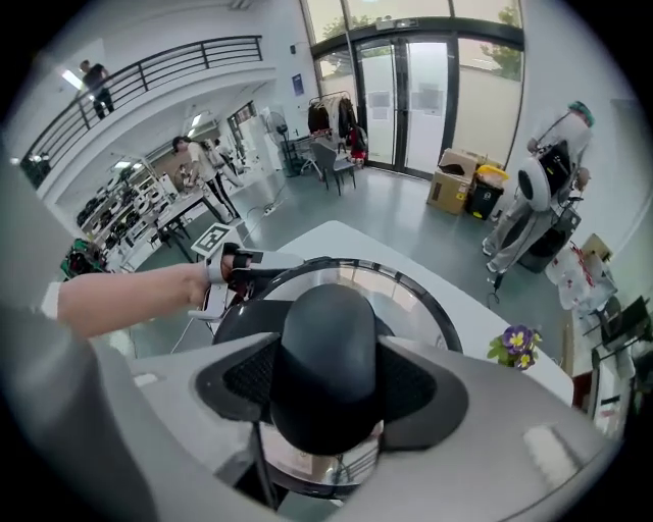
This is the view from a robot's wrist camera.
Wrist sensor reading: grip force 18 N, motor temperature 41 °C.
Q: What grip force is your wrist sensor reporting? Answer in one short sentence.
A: The grip force is 18 N.
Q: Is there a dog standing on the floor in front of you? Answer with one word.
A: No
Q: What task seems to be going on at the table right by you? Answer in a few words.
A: Handling something at the table
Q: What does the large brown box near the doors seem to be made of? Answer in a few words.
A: Cardboard
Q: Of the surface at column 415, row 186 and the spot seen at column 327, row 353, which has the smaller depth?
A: the spot seen at column 327, row 353
